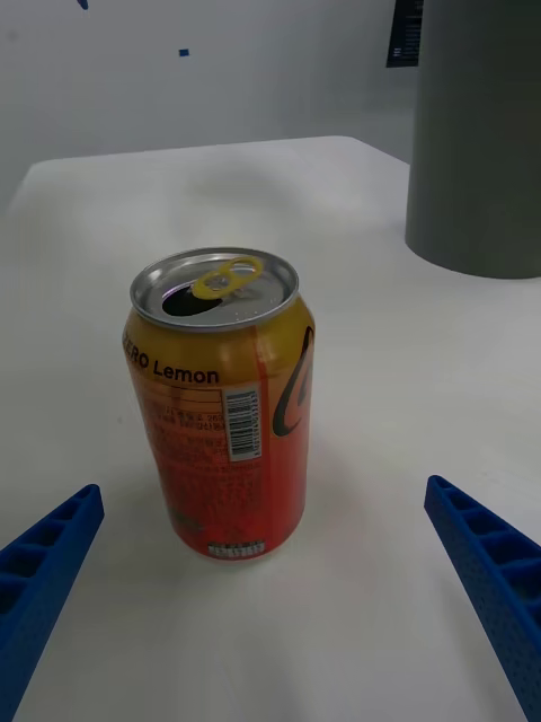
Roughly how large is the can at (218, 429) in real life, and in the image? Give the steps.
Real size ≈ 12.6 cm
Edge pixels: (218, 248), (218, 557)
Size in pixels = 557 - 248 = 309 px
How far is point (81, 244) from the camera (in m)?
0.483
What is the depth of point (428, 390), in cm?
28.6
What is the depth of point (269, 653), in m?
0.165
